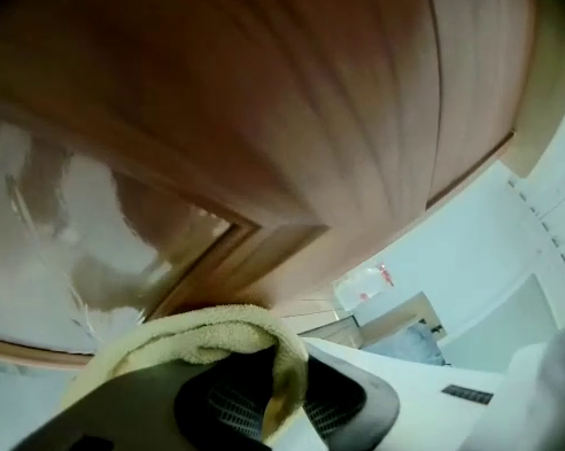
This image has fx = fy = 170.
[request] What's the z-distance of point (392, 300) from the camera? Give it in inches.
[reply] 73.2in
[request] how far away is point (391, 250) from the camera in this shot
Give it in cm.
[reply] 208.1cm
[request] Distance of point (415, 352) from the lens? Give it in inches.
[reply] 44.1in
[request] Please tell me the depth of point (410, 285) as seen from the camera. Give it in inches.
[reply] 71.0in
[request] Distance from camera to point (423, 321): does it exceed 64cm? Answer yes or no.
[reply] Yes
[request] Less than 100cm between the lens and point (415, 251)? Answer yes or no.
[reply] No
